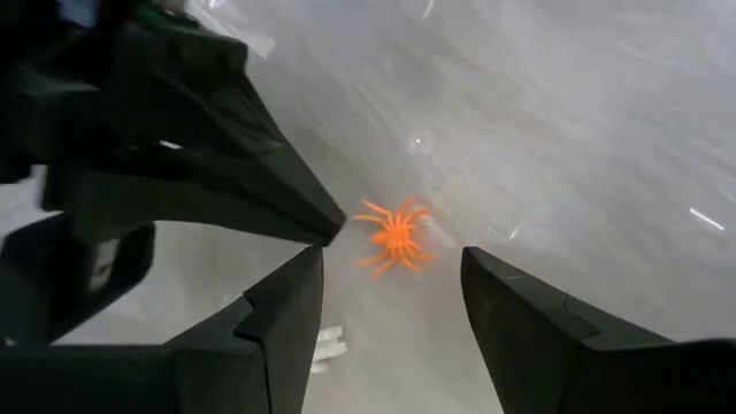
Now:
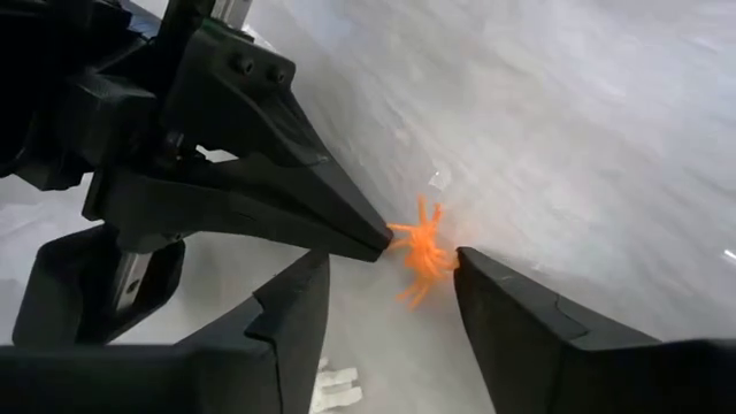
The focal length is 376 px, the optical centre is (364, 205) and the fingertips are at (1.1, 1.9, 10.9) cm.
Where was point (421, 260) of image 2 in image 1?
[399, 236]
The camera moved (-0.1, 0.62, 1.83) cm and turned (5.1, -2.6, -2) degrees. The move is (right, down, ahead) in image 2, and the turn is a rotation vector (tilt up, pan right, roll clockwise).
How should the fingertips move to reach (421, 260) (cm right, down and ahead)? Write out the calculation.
Match in image 1: (399, 236)
Lens distortion: small, but the parallax is too slight for a reliable depth
Depth by eye ≈ 12.7 cm
Right of the camera = (x - centre x) × depth / focal length = (421 - 364) × 12.7 / 376 = 1.9 cm
Down from the camera = (y - centre y) × depth / focal length = (260 - 205) × 12.7 / 376 = 1.9 cm
From the fingertips = (right, down, depth) - fingertips = (1.9, 1.9, 12.7) - (1.1, 1.9, 10.9) = (0.8, 0.0, 1.8) cm
Would closing now pinch that exact spot? no
